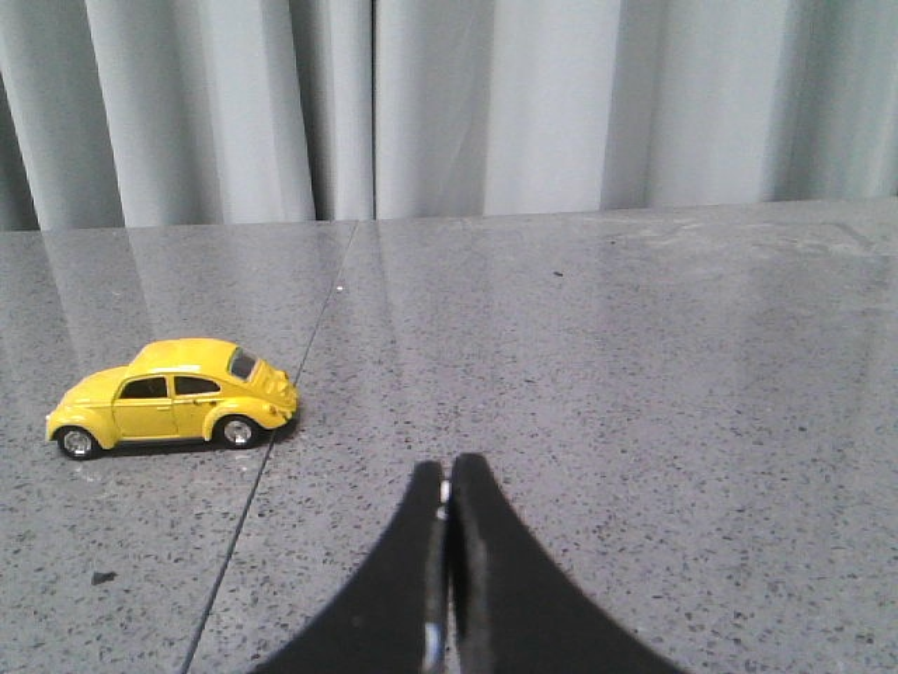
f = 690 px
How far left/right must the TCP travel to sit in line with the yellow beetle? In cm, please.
left 11.2 centimeters
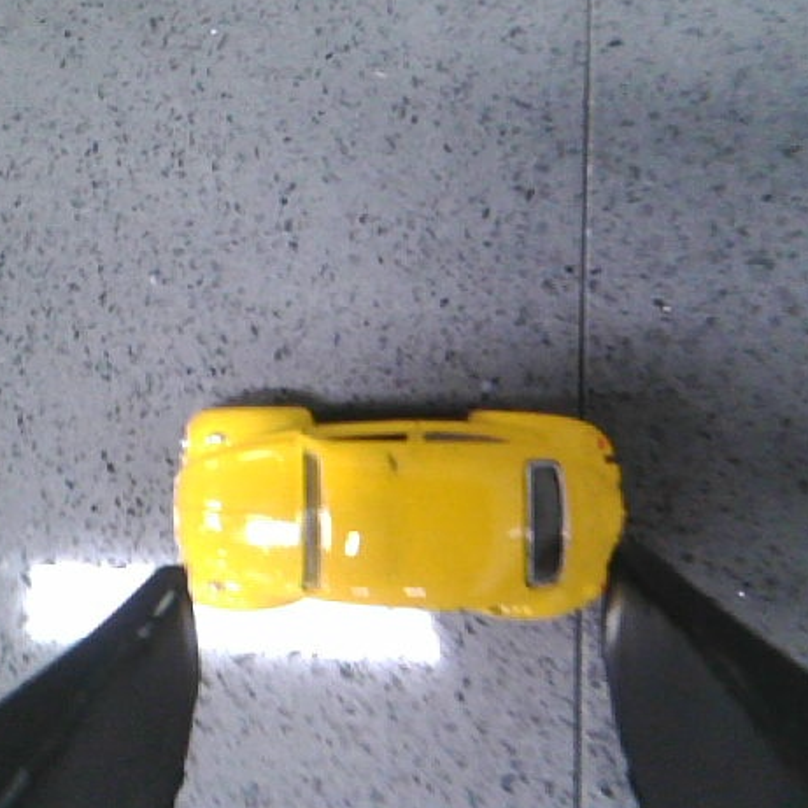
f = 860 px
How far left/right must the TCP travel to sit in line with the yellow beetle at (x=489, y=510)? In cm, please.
right 1.7 centimeters
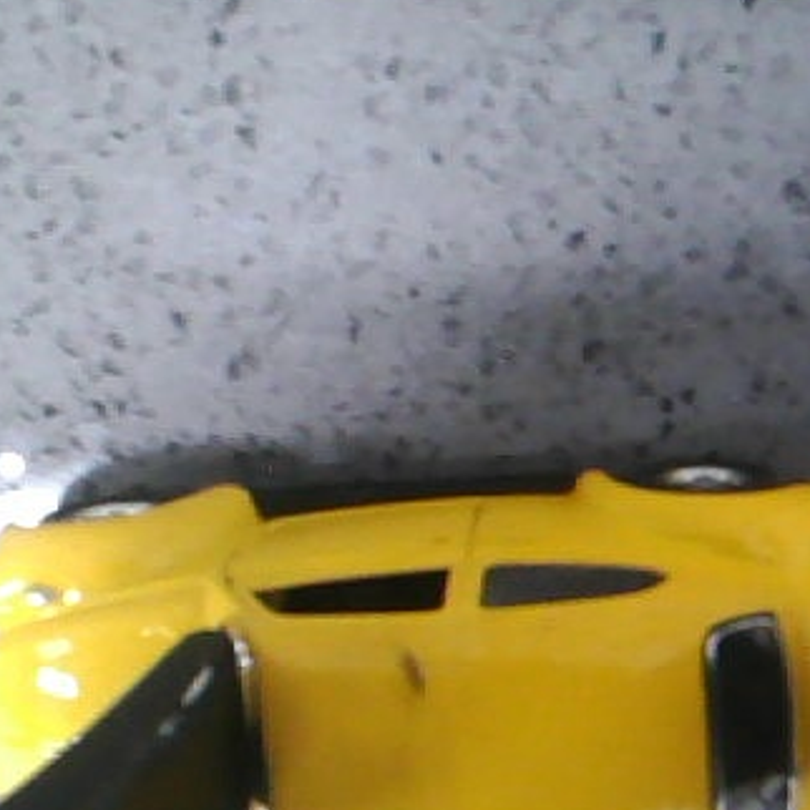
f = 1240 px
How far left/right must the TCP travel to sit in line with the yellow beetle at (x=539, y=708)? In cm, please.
left 0.2 centimeters
